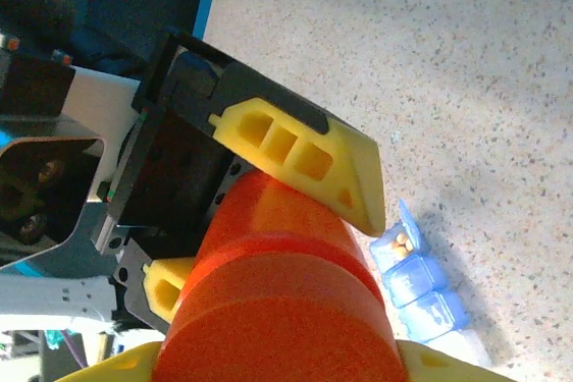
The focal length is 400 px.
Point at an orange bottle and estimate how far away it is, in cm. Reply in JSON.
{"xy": [278, 365], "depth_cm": 7.2}
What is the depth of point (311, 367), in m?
0.072
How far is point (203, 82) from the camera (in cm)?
13.1
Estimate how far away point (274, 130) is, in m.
0.128
